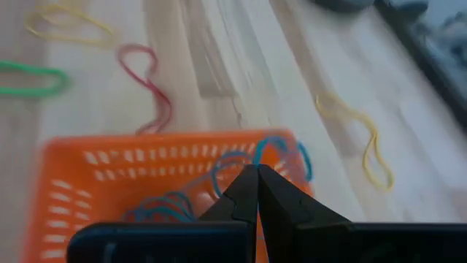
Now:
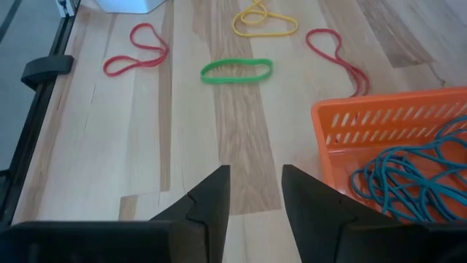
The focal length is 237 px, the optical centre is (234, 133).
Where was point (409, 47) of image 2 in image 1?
[220, 79]
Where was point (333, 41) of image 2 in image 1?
[148, 62]
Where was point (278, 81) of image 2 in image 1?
[70, 98]
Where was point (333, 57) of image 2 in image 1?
[143, 79]
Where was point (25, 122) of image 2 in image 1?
out of view
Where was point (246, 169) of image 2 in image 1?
out of view
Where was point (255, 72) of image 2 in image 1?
[42, 83]
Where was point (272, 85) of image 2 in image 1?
[60, 103]
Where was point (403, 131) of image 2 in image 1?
[182, 168]
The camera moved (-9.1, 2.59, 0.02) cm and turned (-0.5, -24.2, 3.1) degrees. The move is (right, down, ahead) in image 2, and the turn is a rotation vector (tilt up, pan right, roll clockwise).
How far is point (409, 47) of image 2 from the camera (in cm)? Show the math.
In image 1: (220, 79)
Lens distortion: small
Corrected for the turn = (220, 79) rotated by (0.5, 24.2, -3.1) degrees = (321, 71)
Parallax in x = 321 - 409 = -88 px
Pixels from centre = 321 - 234 = 87 px
Depth = (focal length * move right - pixels from centre * move ahead) / parallax = (237 * (-9.1) - 87 * 0.02) / (-88) = (-2156.7 - 1.74) / (-88) = -2158.44 / (-88) = 24.5 cm
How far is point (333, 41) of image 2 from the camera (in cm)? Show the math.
In image 1: (148, 62)
Lens distortion: small
Corrected for the turn = (148, 62) rotated by (0.5, 24.2, -3.1) degrees = (248, 66)
Parallax in x = 248 - 333 = -85 px
Pixels from centre = 248 - 234 = 14 px
Depth = (focal length * move right - pixels from centre * move ahead) / parallax = (237 * (-9.1) - 14 * 0.02) / (-85) = (-2156.7 - 0.28) / (-85) = -2156.98 / (-85) = 25.4 cm
